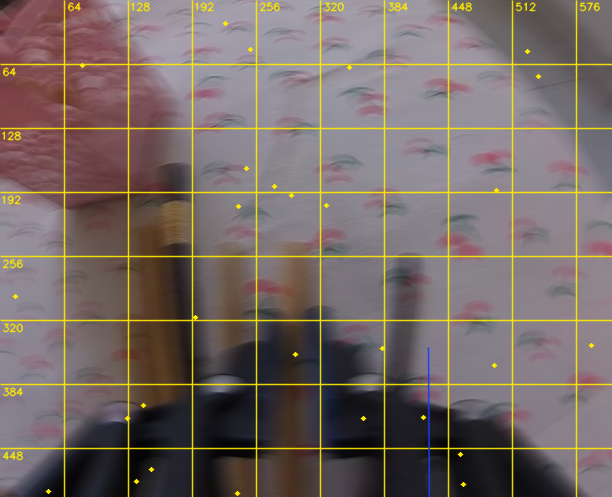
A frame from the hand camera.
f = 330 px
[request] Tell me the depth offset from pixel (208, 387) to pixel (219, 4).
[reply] 4.4 inches
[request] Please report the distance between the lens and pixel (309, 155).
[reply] 5.7 inches
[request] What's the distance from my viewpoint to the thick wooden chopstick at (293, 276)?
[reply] 5.0 inches
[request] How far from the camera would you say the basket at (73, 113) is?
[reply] 3.8 inches
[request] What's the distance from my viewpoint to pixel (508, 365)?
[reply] 4.3 inches
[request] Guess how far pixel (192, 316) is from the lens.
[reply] 5.2 inches
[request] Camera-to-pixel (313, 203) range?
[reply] 5.4 inches
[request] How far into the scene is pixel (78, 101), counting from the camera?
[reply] 3.9 inches
